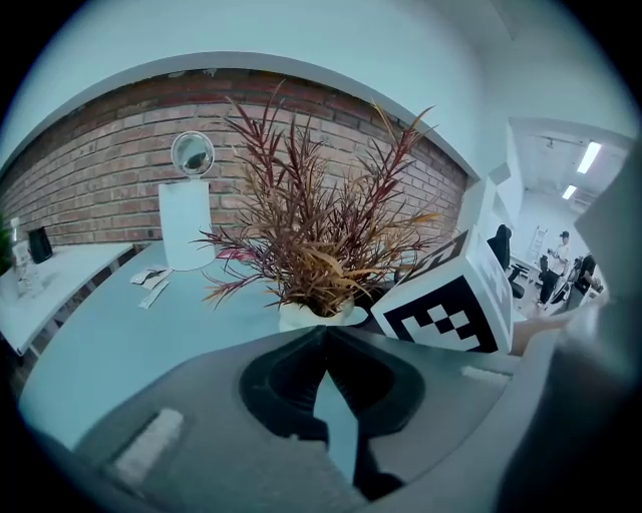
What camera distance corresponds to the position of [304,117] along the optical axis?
0.467 metres

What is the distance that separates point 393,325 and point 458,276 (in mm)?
45

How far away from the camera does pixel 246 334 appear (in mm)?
197

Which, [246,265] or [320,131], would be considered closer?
[246,265]

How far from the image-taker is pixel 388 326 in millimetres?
82

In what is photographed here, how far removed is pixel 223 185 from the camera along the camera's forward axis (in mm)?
468

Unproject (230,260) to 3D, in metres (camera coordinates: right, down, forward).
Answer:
(-0.261, 0.018, 0.390)

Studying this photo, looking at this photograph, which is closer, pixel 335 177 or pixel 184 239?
pixel 184 239

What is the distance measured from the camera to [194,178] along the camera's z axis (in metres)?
0.337

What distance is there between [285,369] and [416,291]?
7.7 centimetres

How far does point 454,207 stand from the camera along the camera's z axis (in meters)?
1.043

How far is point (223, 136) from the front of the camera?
1.309 ft

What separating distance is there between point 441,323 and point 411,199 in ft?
3.167

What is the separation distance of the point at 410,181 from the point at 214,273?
1.010 metres

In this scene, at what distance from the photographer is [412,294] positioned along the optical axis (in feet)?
0.235

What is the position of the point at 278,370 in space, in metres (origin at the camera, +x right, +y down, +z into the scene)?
(-0.020, 0.052, 0.057)

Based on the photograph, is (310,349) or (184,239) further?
(184,239)

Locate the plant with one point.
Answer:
(313, 235)
